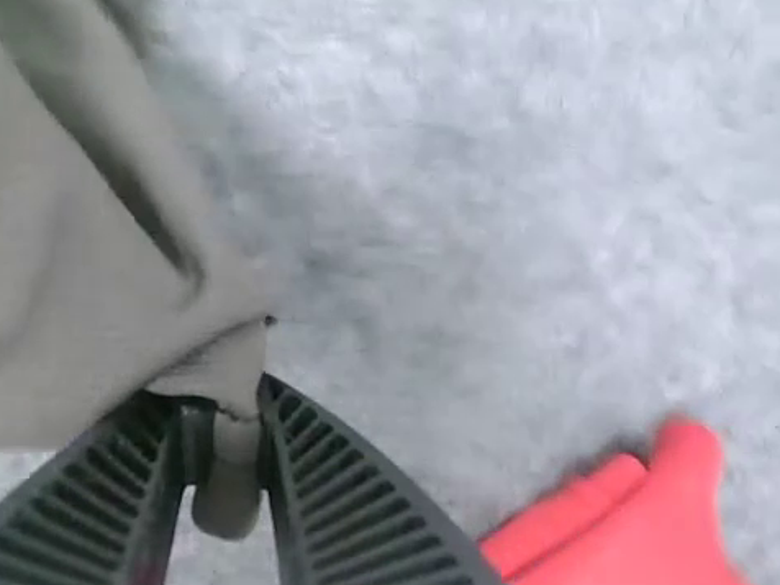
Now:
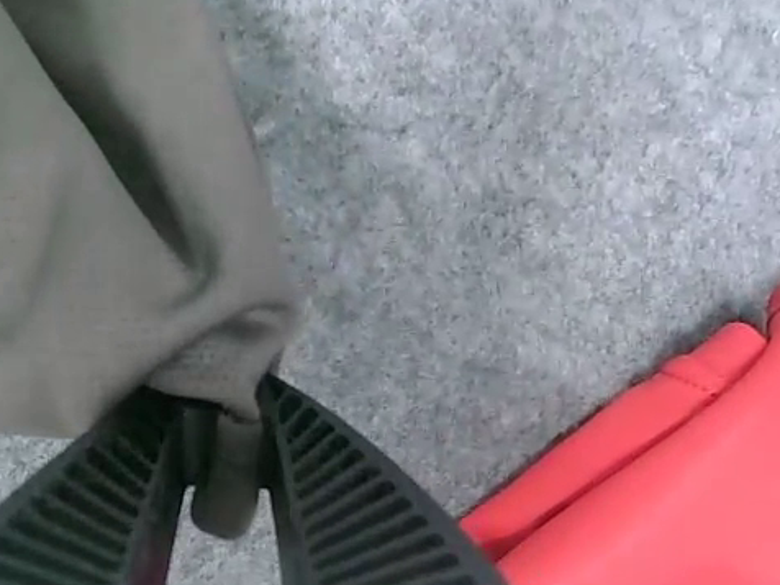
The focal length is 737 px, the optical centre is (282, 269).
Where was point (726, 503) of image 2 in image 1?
out of view
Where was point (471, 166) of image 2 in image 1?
[423, 306]
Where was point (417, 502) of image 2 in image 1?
on the gripper
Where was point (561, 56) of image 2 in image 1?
[500, 225]
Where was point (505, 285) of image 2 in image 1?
[444, 406]
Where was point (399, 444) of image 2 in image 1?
hidden
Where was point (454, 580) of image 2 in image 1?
on the gripper
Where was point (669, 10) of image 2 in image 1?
[586, 196]
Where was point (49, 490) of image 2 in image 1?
on the gripper
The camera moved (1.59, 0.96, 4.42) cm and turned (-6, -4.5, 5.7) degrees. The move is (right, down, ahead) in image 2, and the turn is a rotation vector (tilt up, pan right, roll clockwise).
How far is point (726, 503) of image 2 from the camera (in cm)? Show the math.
Match in image 1: out of view, so can't triangulate
Depth by eye: about 21.9 cm
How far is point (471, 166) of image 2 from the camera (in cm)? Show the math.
Match in image 1: (423, 306)
Lens distortion: small
Without the rotation = (423, 306) rotated by (6, 4.5, -5.7) degrees = (483, 211)
Shift in y = 211 - 166 = 45 px
Pixels from centre = 211 - 269 = -58 px
Depth = (focal length * move down - pixels from centre * move ahead) / shift = (737 * 0.96 - (-58) * 4.42) / 45 = (707.52 - (-256.36)) / 45 = 963.88 / 45 = 21.4 cm
